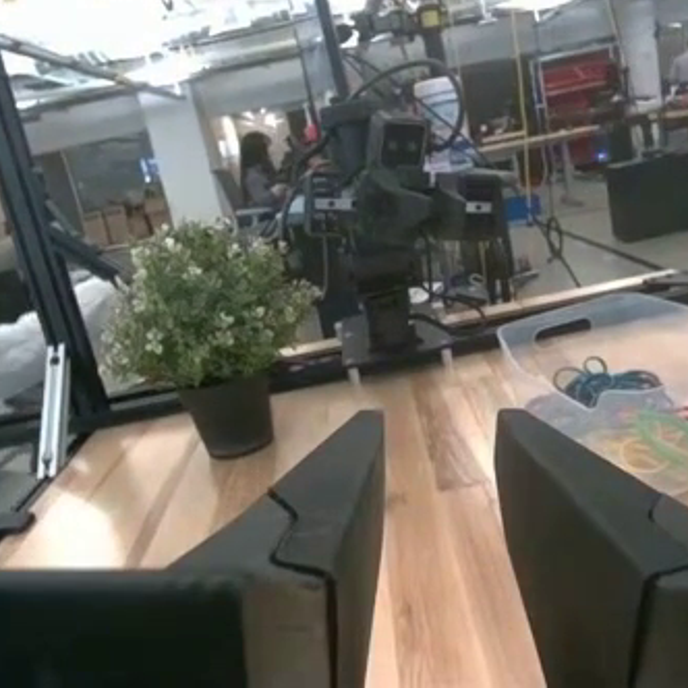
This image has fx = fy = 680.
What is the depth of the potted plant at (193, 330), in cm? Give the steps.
True size ≈ 13.5 cm
Edges: (116, 305), (273, 357)
Size in the image = √((273 - 116)² + (357 - 305)²) = 165 px
Distance = focal length × true size / size in the image = 680 × 13.5 / 165 = 55.6 cm
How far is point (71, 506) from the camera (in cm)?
59.2
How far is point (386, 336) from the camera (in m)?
0.772
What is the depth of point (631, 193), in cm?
451.4
